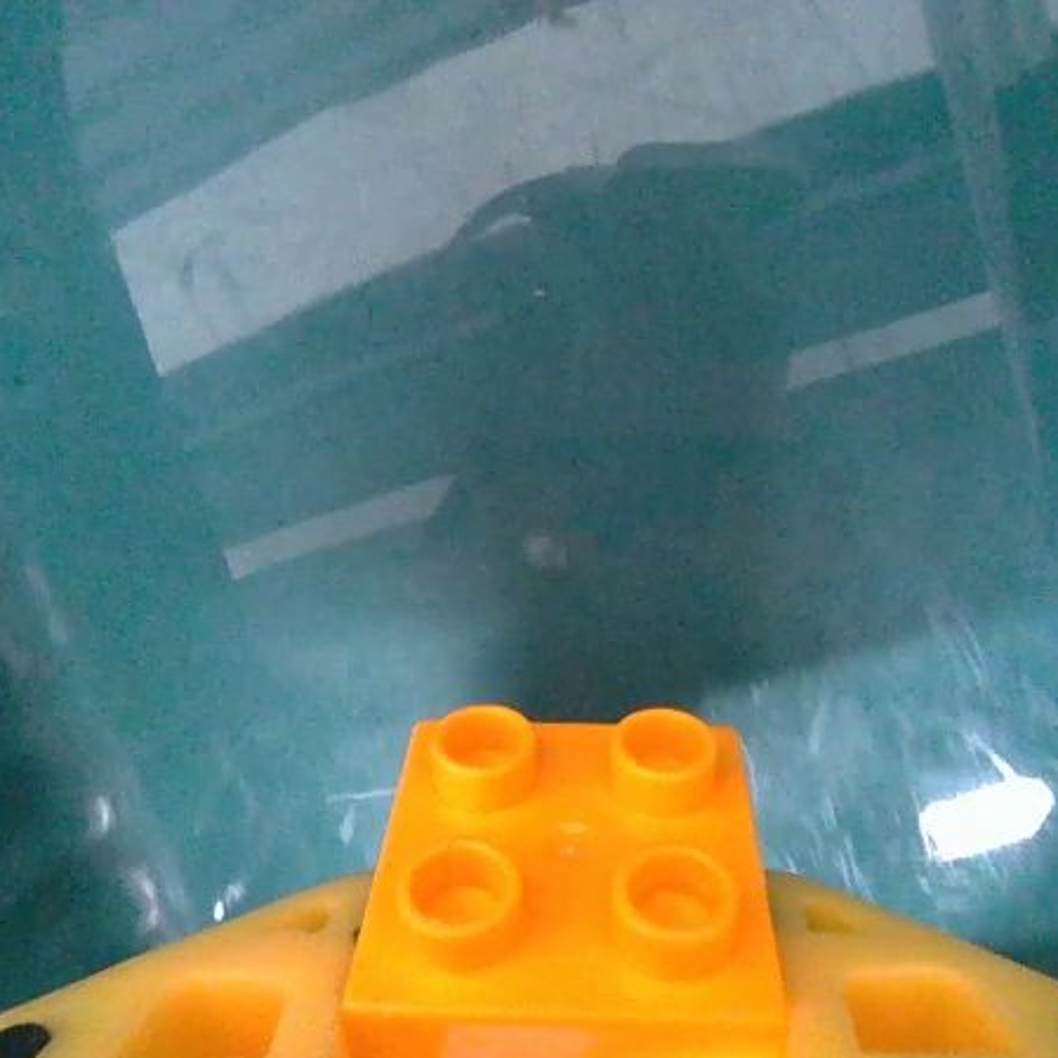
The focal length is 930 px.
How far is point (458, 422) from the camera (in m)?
0.11
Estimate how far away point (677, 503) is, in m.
0.11
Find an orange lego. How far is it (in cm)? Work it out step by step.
Location: (564, 964)
Edge pixels: (365, 915), (768, 921)
Span in pixels = sqrt((768 - 365)^2 + (921 - 915)^2) = 403 px
Real span: about 3.0 cm
Distance = focal length * real span / span in pixels = 930 * 3.0 / 403 = 6.9 cm
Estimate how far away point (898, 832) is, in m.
0.12
